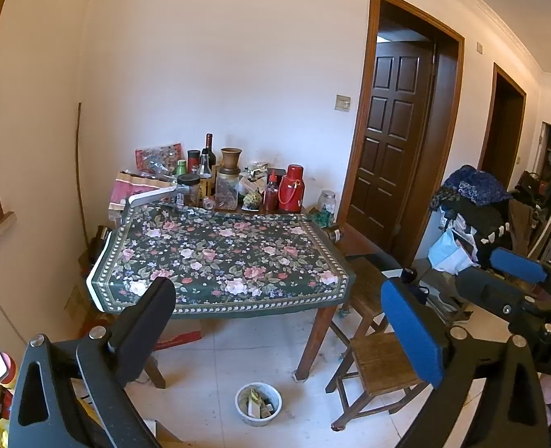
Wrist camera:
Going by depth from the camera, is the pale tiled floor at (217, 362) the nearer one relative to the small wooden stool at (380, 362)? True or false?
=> false
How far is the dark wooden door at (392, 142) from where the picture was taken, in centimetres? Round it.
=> Roughly 194 cm.
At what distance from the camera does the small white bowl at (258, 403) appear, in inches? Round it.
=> About 33 in from the camera.
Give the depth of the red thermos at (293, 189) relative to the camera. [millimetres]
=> It's roughly 993 mm from the lens.
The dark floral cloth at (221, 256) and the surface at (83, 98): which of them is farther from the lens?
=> I think the surface at (83, 98).
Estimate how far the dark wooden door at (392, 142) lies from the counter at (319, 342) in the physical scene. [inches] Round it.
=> Roughly 70 in.
